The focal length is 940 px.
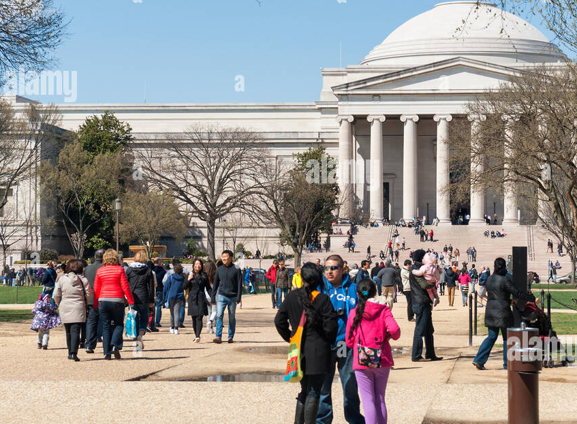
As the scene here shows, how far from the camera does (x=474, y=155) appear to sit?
3891cm

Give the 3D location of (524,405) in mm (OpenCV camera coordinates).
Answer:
(2221, 1828, 8720)

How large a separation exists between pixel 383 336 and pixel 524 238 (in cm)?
6571

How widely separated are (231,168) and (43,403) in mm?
56152

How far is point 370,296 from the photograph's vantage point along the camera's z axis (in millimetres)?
9544

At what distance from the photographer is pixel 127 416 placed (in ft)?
34.9

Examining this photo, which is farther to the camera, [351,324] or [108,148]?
[108,148]

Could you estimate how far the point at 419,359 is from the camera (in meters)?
16.4

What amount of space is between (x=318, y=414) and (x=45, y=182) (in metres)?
54.7

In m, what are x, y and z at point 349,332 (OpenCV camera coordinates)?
(0.61, 1.21, 9.34)

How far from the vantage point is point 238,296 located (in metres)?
19.1

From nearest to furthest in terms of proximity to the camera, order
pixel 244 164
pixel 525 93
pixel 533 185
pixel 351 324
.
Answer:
pixel 351 324, pixel 525 93, pixel 533 185, pixel 244 164

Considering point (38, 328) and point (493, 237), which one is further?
point (493, 237)

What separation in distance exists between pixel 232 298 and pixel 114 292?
3.33 metres

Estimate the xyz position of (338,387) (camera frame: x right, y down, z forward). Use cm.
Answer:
(71, 249, 1328)

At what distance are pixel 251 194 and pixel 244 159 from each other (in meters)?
6.95

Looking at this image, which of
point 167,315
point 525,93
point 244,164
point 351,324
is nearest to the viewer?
point 351,324

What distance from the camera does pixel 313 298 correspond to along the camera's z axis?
30.4ft

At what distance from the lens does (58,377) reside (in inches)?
552

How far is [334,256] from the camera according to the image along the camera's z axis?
384 inches

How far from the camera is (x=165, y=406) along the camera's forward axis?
447 inches

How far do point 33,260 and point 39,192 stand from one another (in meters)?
4.56

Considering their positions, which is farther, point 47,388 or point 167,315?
point 167,315
